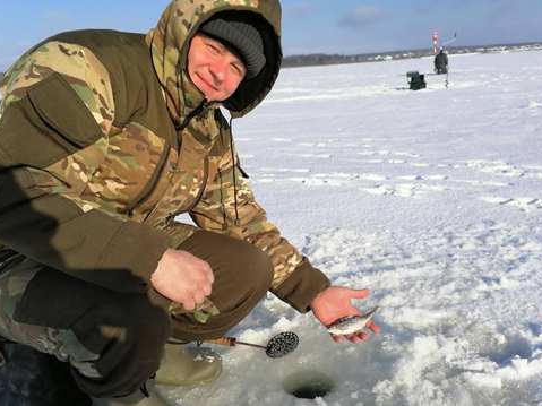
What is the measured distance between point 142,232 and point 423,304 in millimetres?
1469

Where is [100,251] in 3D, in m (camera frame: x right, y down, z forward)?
(-0.40, 0.11, 1.11)

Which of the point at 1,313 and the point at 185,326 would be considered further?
the point at 185,326

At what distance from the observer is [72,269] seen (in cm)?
112

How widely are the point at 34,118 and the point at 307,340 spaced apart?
1383 millimetres

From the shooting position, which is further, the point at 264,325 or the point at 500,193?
the point at 500,193

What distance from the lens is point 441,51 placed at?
1731 cm

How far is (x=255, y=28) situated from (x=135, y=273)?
0.89 m

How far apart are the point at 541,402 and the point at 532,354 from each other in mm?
245

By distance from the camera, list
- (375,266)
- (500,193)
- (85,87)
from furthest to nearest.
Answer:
(500,193), (375,266), (85,87)

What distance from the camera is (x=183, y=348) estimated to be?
1.87 metres

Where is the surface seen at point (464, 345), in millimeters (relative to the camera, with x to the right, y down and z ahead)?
(764, 563, 1848)

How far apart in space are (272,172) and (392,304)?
309 centimetres

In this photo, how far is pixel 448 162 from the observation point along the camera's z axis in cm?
489

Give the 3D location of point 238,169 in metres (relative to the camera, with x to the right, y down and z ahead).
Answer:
(-0.13, -0.13, 1.87)

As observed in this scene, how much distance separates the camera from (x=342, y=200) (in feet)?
12.6

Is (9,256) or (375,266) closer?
(9,256)

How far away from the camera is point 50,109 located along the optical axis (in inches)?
44.5

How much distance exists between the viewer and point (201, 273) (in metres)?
1.25

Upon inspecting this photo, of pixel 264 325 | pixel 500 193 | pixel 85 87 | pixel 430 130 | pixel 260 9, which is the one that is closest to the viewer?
pixel 85 87

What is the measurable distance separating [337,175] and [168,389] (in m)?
3.27

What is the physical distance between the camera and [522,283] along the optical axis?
2.24 meters

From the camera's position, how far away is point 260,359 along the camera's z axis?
1.92 m
